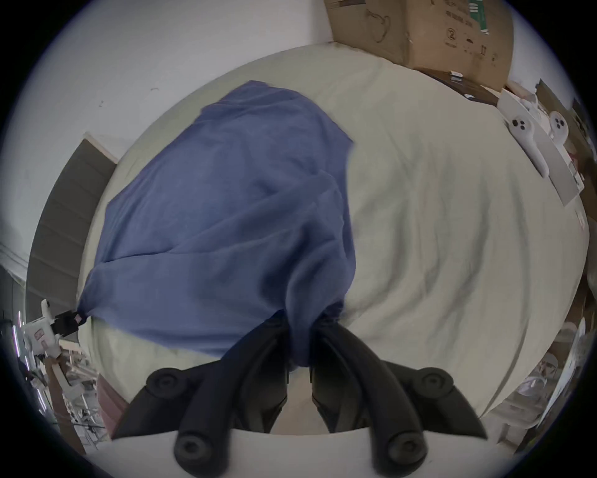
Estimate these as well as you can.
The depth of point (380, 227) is 0.121 m.
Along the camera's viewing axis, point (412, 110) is 0.161 m out.
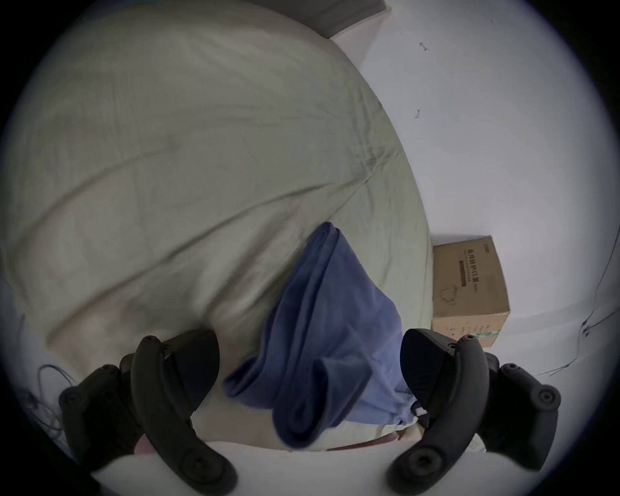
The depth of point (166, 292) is 0.067 m.
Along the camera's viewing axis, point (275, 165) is 0.133 m out.
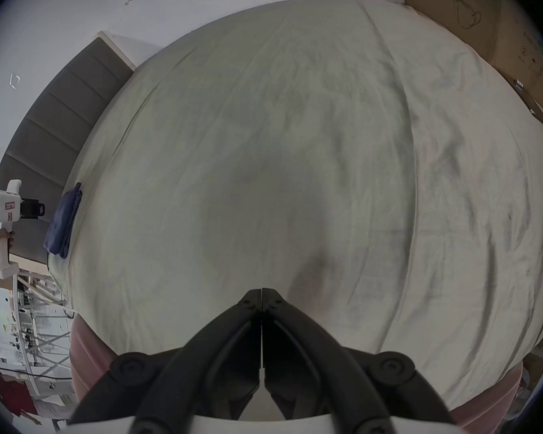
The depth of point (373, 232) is 0.125 m.
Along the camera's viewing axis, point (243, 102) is 0.204 m out.
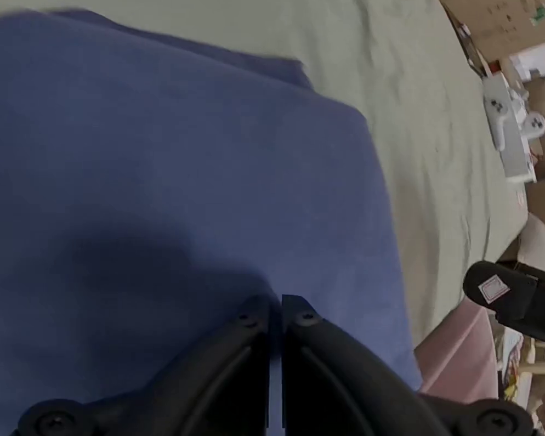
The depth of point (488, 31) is 0.648 m.
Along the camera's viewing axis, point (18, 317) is 0.077 m out.
